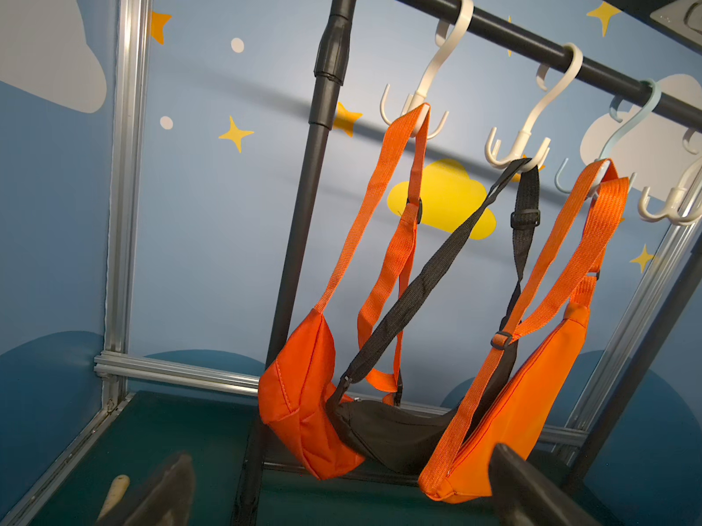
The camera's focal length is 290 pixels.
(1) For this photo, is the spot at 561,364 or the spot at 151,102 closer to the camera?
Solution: I'd say the spot at 561,364.
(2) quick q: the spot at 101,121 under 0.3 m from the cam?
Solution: No.
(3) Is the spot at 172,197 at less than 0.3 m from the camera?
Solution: No.
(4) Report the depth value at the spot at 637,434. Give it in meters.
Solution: 0.712 m, roughly.
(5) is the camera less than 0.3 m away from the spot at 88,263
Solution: No.
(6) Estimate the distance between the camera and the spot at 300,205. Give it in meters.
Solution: It's about 0.305 m away.
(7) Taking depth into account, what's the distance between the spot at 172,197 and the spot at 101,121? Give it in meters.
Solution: About 0.137 m, straight-line.
